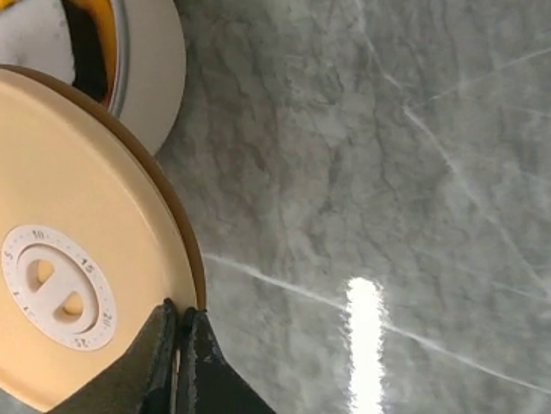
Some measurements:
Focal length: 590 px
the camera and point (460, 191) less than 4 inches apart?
no
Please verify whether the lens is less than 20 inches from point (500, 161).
yes
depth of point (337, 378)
10.1 inches
